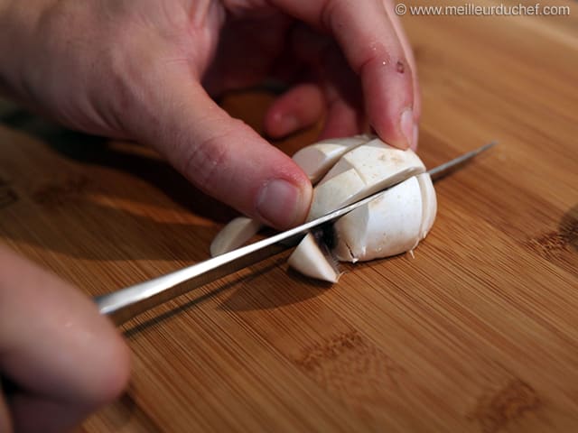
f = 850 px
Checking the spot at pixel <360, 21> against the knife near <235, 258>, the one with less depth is the knife near <235, 258>.
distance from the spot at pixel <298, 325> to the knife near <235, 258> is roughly one inch
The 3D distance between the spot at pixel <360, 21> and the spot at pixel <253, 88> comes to three inches.
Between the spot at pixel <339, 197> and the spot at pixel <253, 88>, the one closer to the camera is the spot at pixel <339, 197>.
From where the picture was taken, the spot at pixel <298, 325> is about eight inches away.
